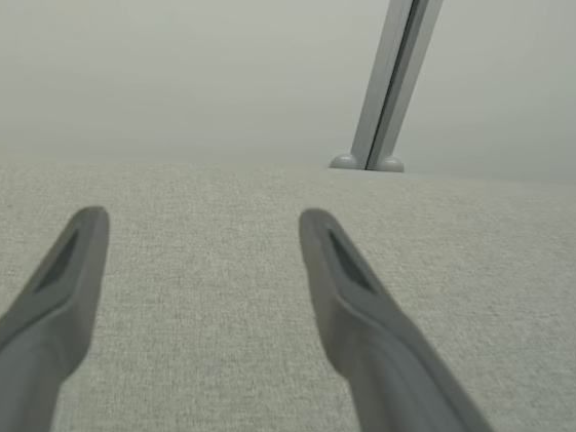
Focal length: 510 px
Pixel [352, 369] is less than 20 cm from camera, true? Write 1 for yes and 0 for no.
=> 1
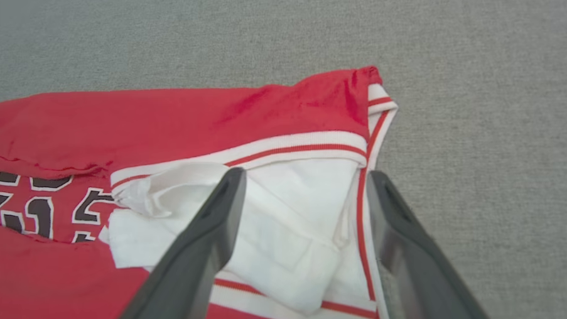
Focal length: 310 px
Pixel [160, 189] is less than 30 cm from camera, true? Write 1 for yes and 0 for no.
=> 1
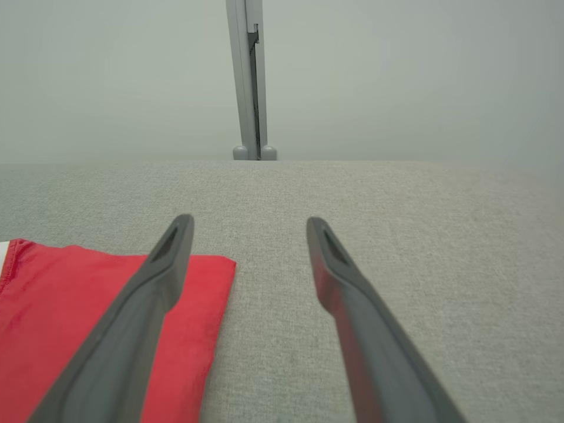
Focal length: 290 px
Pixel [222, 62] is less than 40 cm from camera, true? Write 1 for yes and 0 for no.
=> 0
